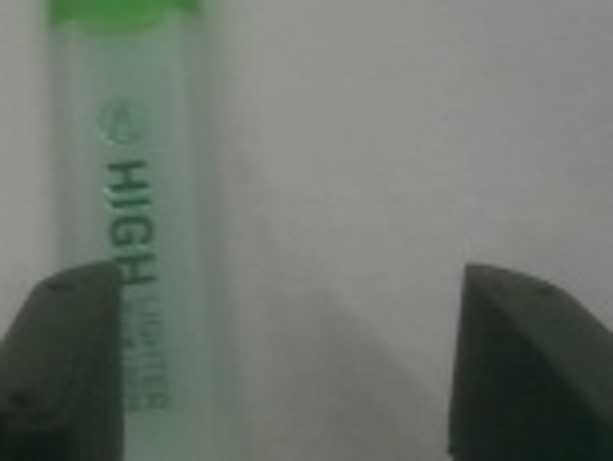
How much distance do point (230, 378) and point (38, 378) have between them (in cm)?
6.7

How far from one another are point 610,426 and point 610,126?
9.0 centimetres

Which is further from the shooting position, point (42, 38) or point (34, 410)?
point (42, 38)

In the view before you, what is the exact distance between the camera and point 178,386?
13.5 centimetres

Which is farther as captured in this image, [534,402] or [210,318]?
[210,318]

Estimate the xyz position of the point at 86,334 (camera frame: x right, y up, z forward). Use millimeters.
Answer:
(-21, -10, 82)

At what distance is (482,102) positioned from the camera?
0.150 meters

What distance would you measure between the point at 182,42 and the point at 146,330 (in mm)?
46

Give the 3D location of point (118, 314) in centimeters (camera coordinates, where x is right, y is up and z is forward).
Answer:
(-2.1, -0.9, 9.4)

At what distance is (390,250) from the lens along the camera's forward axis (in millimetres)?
144

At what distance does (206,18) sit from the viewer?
149 millimetres

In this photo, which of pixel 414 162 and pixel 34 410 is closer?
pixel 34 410

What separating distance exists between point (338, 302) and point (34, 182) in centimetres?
5.4

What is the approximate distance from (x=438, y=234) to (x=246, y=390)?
0.132 ft

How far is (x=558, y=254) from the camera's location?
14.6 centimetres

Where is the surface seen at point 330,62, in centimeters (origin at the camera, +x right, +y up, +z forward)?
(0.4, 2.8, 14.9)

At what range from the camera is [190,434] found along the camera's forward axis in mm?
134

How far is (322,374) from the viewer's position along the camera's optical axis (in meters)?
0.139

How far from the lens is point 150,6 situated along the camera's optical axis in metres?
0.137

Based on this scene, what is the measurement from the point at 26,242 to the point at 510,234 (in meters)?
0.079

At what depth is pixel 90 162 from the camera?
0.448ft
